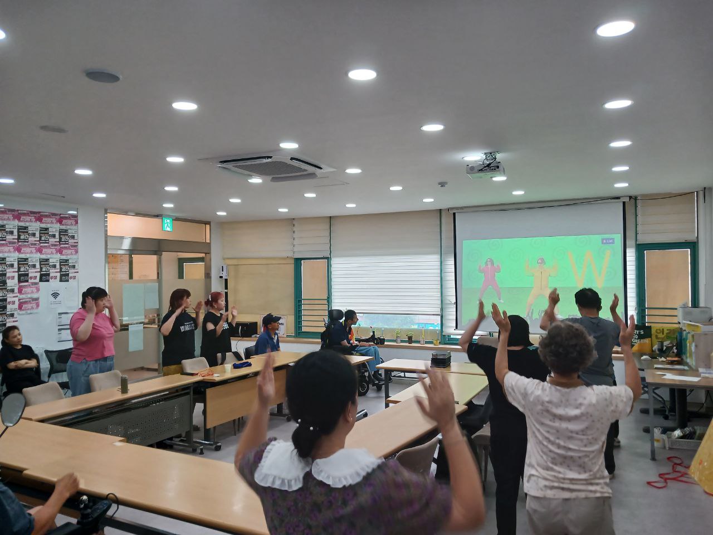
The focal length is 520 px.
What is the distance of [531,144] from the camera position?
14.7 feet

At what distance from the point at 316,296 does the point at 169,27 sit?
797 cm

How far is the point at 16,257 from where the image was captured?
23.2 ft

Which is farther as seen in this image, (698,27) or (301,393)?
(698,27)

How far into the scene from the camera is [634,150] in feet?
15.6

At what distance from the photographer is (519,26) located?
2.38 metres

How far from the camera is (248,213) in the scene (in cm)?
915

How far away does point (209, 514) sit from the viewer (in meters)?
2.11

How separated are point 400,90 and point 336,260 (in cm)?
684

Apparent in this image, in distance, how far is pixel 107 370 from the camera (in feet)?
17.3

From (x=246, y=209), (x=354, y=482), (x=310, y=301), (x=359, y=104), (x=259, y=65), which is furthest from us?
(x=310, y=301)

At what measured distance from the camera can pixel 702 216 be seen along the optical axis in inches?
284

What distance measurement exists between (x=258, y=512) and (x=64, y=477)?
802 mm

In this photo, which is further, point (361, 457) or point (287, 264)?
point (287, 264)

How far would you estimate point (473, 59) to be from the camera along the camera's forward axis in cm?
275

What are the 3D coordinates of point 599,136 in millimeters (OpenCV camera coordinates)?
(2001, -1077, 4281)

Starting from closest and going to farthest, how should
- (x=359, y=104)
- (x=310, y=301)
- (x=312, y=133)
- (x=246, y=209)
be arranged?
(x=359, y=104)
(x=312, y=133)
(x=246, y=209)
(x=310, y=301)

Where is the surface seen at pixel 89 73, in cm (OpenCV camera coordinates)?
(-149, -108, 289)

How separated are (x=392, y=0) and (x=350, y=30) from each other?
12.4 inches

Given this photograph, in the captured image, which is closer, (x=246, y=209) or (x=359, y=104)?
(x=359, y=104)

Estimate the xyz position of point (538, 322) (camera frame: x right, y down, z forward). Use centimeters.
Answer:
(291, 88, 828)

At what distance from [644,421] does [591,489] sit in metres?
5.23

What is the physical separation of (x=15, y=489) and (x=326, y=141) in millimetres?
3173
